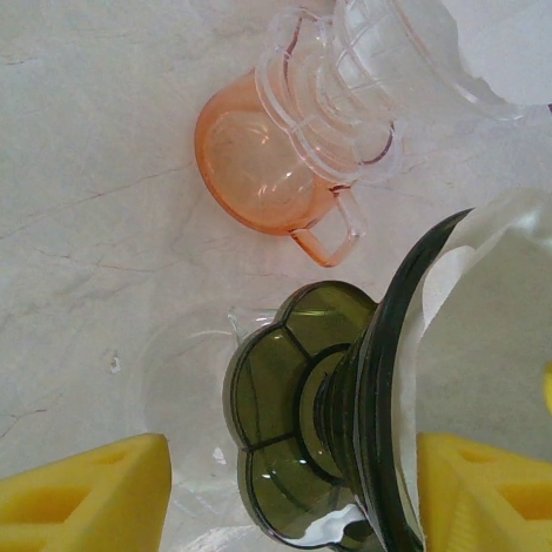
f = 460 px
A tight bounding box around the white coffee filter at (529, 330) must grow to also include the orange cup at (258, 165). Which side edge has to be pushed outward, the left or right one?

left

If you slide a sheet of paper up over the printed photo from its bottom edge, which of the orange cup at (258, 165) or the dark green dripper at (294, 411) gets hidden first?

the dark green dripper

Is the claim 'the white coffee filter at (529, 330) is not on the right side of the photo' correct?

no

A laser rangefinder at the camera fires one pulse that strikes both the white coffee filter at (529, 330) and the orange cup at (258, 165). Does the reflection off the white coffee filter at (529, 330) come back later?

no

